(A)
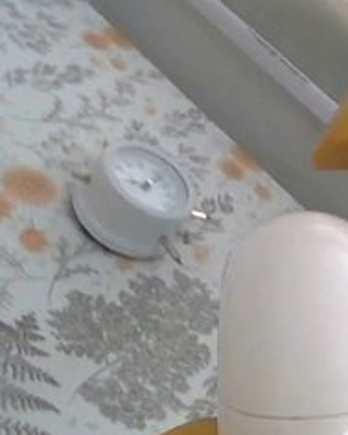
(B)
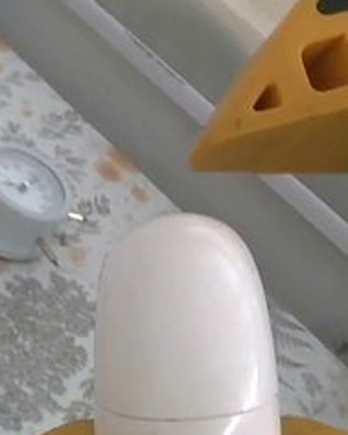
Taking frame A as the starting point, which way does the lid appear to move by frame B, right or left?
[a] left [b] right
[a] left
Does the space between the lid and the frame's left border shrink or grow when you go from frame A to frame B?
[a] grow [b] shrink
[b] shrink
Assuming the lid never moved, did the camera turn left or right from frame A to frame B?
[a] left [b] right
[b] right
